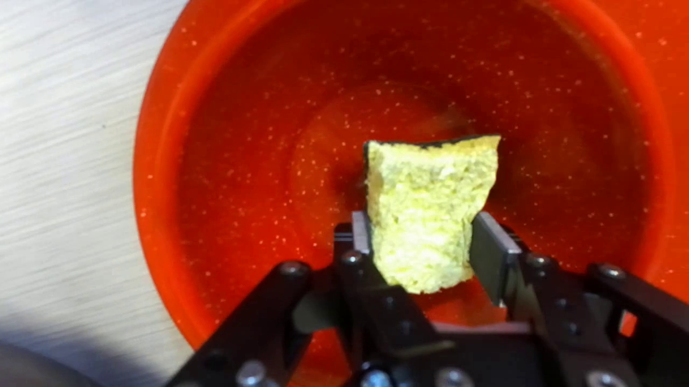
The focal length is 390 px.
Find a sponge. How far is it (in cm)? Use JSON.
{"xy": [429, 179], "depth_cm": 14.5}
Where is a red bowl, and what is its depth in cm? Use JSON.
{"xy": [290, 79], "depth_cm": 15.6}
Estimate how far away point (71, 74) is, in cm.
17.3
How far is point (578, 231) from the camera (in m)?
0.162
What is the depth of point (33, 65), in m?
0.173
